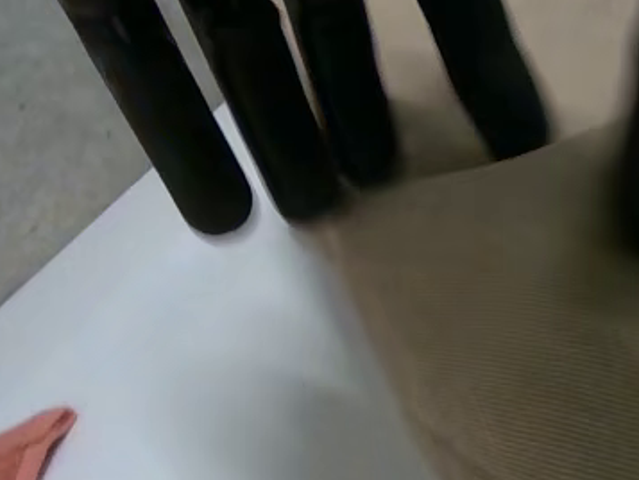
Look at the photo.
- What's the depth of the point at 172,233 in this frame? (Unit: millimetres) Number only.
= 386
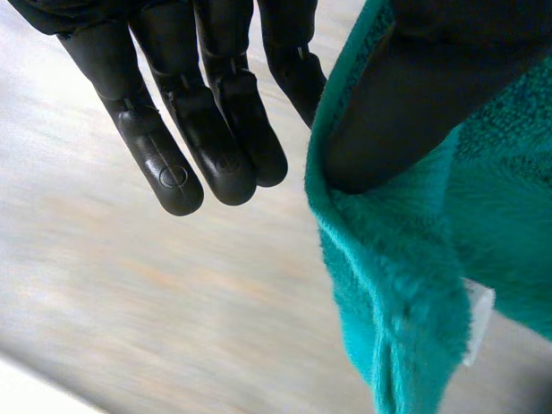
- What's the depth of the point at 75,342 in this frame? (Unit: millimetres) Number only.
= 558
